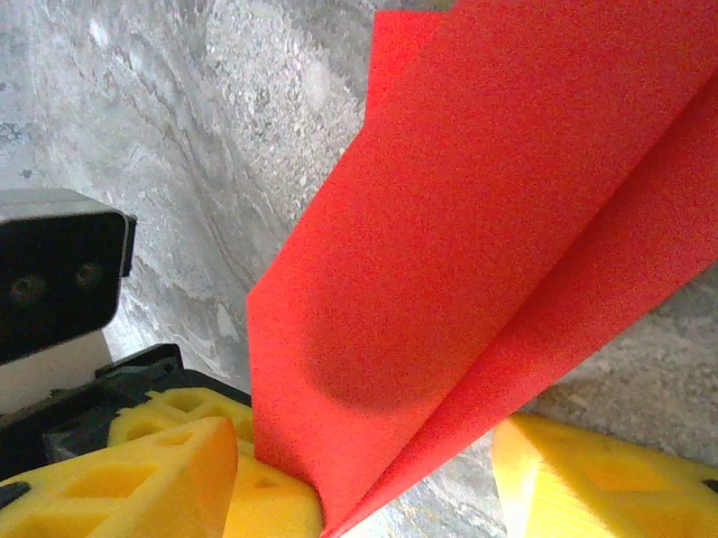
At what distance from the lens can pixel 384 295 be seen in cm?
8.3

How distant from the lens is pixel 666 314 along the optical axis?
66 millimetres

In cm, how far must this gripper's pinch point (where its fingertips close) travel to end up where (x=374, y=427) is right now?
0.6

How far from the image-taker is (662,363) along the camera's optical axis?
68 millimetres

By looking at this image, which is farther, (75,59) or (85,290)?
(75,59)

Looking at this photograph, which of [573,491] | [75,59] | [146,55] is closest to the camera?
[573,491]

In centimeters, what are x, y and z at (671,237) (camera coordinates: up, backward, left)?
(0.5, -6.1, -4.4)

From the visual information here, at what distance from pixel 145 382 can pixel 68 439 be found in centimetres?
3.2

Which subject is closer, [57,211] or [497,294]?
[497,294]

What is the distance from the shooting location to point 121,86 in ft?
0.763

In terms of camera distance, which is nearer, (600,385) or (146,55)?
(600,385)

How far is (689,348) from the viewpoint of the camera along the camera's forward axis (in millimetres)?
65

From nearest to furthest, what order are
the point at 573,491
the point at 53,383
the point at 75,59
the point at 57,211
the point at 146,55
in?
the point at 573,491, the point at 57,211, the point at 53,383, the point at 146,55, the point at 75,59

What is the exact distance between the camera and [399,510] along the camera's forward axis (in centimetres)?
13.4

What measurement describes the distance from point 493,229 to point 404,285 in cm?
1.9

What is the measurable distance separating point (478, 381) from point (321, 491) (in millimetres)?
58

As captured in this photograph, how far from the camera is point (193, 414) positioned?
135mm

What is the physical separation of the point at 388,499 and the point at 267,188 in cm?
10.0

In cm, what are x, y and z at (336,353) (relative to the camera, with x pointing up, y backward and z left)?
(-1.9, -9.7, 0.5)

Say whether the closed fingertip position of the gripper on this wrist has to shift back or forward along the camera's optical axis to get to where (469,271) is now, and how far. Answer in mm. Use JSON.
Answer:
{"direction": "back", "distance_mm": 24}

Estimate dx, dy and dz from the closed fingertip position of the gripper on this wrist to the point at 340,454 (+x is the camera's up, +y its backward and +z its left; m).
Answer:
(-0.010, -0.014, 0.006)

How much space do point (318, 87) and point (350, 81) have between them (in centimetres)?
1.3

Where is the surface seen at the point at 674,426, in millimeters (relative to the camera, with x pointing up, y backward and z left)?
(-25, -69, -50)

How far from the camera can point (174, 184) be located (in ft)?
0.687

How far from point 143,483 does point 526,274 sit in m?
0.067

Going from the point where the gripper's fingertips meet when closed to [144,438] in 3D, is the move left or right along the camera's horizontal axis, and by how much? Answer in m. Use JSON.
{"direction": "left", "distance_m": 0.040}

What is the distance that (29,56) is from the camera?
41.4cm
